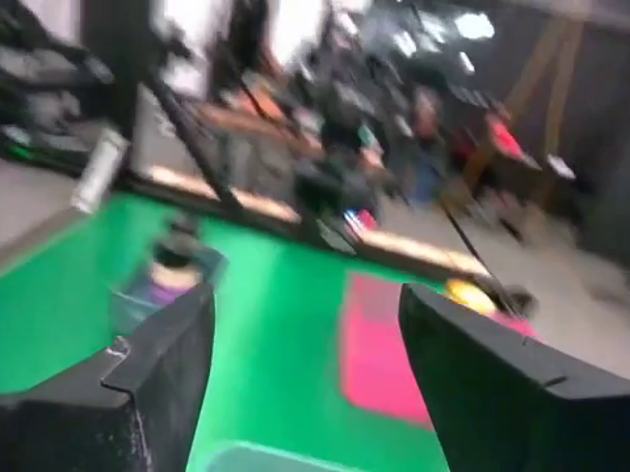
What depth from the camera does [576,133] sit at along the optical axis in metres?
4.67

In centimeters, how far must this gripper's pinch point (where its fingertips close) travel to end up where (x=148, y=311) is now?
36.9

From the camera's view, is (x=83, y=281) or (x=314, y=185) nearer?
(x=83, y=281)

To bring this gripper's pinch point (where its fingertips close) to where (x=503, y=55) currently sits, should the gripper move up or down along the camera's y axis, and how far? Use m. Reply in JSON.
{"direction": "up", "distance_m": 1.900}

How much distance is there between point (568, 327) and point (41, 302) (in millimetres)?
3305

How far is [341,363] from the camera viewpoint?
0.53 meters

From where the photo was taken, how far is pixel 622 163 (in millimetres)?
4575

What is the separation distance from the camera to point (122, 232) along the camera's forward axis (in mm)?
677

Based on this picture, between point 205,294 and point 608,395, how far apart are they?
2.90 inches

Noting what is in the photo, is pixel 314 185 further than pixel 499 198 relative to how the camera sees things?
No

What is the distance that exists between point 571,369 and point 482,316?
2.2 cm

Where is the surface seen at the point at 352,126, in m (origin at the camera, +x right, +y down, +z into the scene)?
(0.051, -0.155, 0.610)

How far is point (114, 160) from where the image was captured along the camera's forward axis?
2.429ft

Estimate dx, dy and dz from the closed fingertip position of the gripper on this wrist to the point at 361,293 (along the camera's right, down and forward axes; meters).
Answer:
(0.062, 0.061, 0.491)

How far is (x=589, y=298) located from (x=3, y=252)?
4.15m

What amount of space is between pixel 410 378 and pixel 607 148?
16.704 feet

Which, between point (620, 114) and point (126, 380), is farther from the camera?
point (620, 114)

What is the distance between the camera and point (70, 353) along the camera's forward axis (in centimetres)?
41.2

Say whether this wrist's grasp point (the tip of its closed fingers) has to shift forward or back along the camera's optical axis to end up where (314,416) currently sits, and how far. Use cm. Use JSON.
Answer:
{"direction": "forward", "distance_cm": 32.8}

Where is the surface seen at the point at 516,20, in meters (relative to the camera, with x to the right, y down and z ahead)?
(2.026, -2.184, 4.478)

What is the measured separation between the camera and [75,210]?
70.0cm

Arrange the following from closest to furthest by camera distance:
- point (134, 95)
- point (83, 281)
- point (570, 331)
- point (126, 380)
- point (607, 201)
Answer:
point (126, 380) → point (83, 281) → point (134, 95) → point (570, 331) → point (607, 201)

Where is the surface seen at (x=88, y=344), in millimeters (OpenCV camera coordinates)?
(-238, 114, 430)

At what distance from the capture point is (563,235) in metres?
4.97

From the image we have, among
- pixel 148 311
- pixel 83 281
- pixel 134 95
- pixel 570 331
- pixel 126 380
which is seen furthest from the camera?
pixel 570 331

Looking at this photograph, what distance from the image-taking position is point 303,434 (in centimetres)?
41.0

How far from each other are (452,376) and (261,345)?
0.46m
